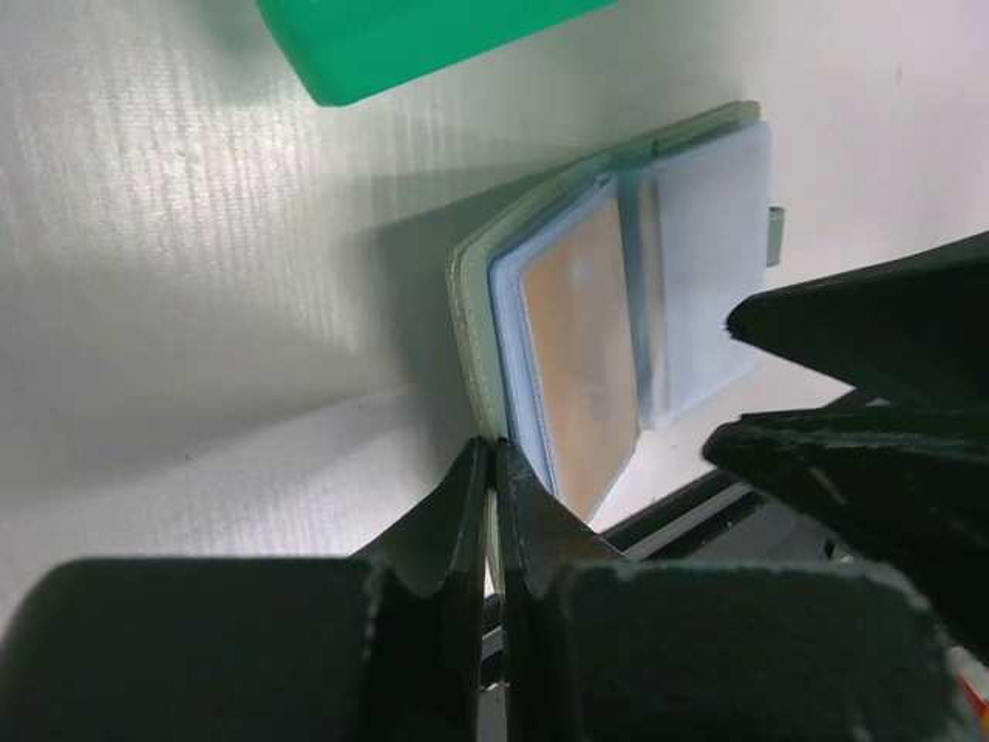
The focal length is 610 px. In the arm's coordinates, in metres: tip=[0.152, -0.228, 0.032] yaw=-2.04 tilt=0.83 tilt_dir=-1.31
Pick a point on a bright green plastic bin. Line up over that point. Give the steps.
Bright green plastic bin: at (351, 50)
Spot straight below the gripper: (436, 418)
Gap right in the picture ≈ -0.035 m
Gap up in the picture ≈ 0.084 m
Picture right, in the arm's axes = (cos(yaw), sin(yaw)) = (cos(-2.04), sin(-2.04)) = (-0.452, -0.892)
Picture up, in the arm's axes = (-sin(yaw), cos(yaw)) = (0.892, -0.452)
Move = gap right · picture right + gap up · picture up = -0.035 · (-0.452, -0.892) + 0.084 · (0.892, -0.452) = (0.091, -0.007) m
Target = tip + move = (0.152, -0.228) + (0.091, -0.007) = (0.243, -0.235) m
Length of the move = √(0.091² + (-0.007)²) = 0.091 m
Lined up before moving (within 0.02 m)? 0.091 ≥ 0.02, so no
